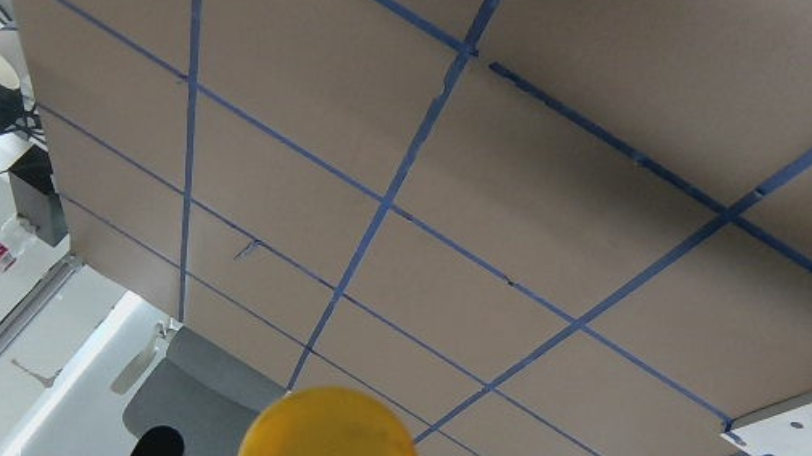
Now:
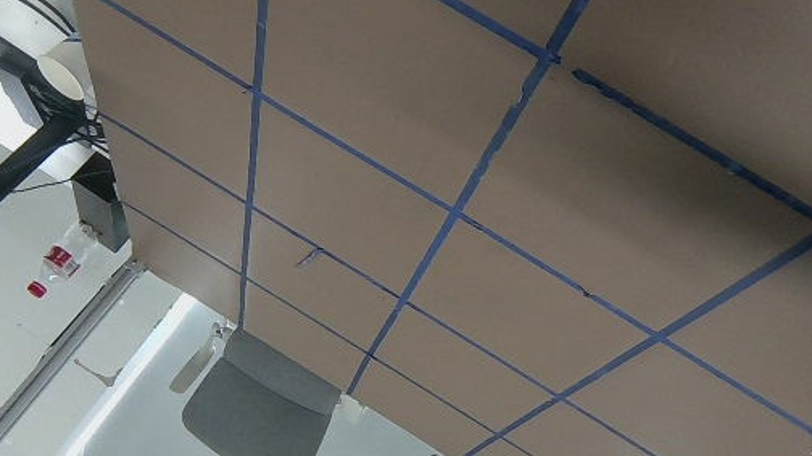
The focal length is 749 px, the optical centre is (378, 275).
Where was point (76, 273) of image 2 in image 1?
[12, 267]
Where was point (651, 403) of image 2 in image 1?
[574, 390]
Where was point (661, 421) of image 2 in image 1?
[584, 408]
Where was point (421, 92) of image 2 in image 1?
[350, 84]
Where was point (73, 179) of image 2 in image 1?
[9, 171]
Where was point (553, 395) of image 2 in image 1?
[483, 385]
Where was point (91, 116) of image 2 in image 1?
[28, 107]
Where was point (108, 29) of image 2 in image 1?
[44, 17]
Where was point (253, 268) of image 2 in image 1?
[192, 261]
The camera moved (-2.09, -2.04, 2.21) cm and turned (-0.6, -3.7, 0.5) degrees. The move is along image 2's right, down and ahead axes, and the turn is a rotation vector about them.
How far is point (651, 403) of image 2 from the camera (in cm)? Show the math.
Same point in image 1: (574, 390)
Lens distortion: small
Corrected for the turn = (574, 390) rotated by (0.6, 3.7, -0.5) degrees = (627, 382)
Parallax in x = 627 - 651 = -24 px
Pixels from centre = 627 - 378 = 249 px
Depth = (focal length * move right - pixels from centre * move ahead) / parallax = (749 * (-2.09) - 249 * 2.21) / (-24) = (-1565.41 - 550.29) / (-24) = -2115.7 / (-24) = 88.2 cm
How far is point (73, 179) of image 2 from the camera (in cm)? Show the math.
Same point in image 1: (9, 171)
Lens distortion: small
Corrected for the turn = (9, 171) rotated by (0.6, 3.7, -0.5) degrees = (66, 169)
Parallax in y = 169 - 179 = -10 px
Pixels from centre = 169 - 275 = -106 px
Depth = (focal length * move down - pixels from centre * move ahead) / parallax = (749 * (-2.04) - (-106) * 2.21) / (-10) = (-1527.96 - (-234.26)) / (-10) = -1293.7 / (-10) = 129.4 cm
